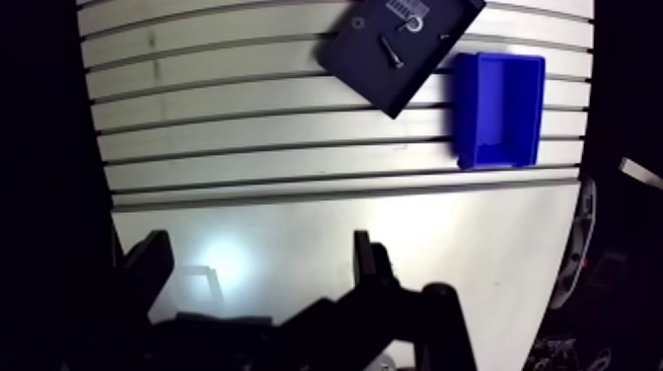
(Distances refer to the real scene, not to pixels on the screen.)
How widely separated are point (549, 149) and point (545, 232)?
0.498ft

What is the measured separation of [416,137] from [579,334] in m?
2.504

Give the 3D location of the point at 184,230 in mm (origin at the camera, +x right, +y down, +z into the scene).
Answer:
(-220, 54, 555)

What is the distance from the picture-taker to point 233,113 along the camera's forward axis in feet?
1.661

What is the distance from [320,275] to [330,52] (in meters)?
0.340

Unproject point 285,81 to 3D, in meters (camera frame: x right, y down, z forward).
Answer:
(-0.056, -0.152, 0.487)

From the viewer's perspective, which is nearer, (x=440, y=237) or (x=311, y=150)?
(x=311, y=150)

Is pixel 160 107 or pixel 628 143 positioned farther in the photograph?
pixel 628 143

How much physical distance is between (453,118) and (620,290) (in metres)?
2.463

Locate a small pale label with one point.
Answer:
(400, 9)

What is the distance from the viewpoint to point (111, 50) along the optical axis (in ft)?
1.476

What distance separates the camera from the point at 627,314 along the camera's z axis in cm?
208.3

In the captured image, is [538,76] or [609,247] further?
[609,247]

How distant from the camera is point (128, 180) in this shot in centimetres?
53.2

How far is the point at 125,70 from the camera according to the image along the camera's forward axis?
1.521 feet

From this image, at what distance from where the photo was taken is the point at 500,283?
0.631 metres

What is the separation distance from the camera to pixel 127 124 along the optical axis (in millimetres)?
497

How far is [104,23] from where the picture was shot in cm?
43.2
